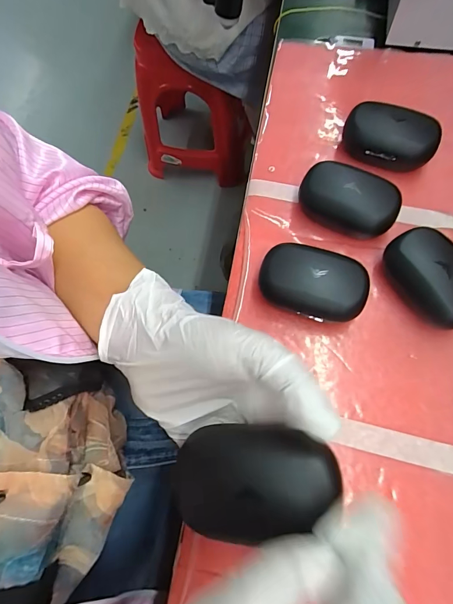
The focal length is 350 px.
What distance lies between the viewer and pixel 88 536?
0.736 ft

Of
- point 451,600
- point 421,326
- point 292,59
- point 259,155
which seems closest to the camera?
point 451,600

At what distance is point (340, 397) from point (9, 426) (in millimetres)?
219

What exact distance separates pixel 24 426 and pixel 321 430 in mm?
134

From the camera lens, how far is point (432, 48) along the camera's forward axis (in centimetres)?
40.2

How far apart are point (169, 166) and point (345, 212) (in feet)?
3.72

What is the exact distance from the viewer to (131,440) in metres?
0.31

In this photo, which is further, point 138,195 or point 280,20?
point 138,195

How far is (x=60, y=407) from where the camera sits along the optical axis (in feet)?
0.60

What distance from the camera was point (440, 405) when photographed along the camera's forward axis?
0.880ft

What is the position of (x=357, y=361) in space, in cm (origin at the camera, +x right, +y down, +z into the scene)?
(10.5, 4.8, 28.3)

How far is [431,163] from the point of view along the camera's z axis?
342 millimetres

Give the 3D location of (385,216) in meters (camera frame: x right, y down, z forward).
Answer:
(0.135, -0.073, 0.298)

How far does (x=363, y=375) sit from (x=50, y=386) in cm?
22.3

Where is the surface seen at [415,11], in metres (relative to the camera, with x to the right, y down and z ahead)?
(0.202, -0.311, 0.377)

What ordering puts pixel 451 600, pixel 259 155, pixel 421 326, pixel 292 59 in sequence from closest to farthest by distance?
pixel 451 600, pixel 421 326, pixel 259 155, pixel 292 59

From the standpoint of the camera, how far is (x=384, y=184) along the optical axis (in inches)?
11.82

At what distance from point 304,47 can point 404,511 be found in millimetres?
486

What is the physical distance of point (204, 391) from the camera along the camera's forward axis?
19.2cm

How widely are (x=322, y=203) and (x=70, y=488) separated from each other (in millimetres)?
279

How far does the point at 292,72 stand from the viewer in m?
0.42

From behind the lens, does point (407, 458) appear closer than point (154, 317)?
No
